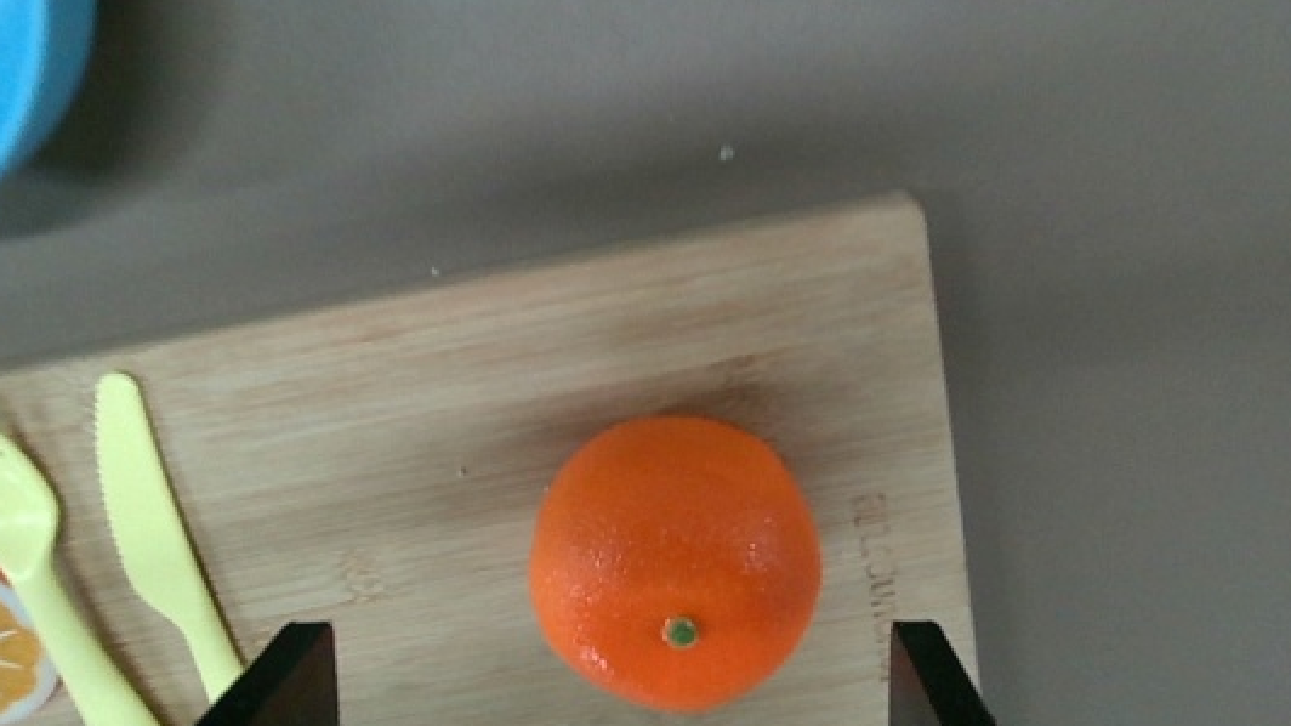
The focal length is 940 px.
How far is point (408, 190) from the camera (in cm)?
26.0
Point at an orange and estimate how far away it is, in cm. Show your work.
Pixel: (673, 562)
Edges: (675, 413), (675, 712)
Size in the image = 712 - 413 = 299 px
Real size: about 7.3 cm
Distance = focal length * real size / size in the image = 940 * 7.3 / 299 = 22.9 cm
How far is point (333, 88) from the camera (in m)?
0.252
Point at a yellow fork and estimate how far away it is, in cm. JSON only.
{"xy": [1, 523], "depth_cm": 26.7}
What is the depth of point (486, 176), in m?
0.259
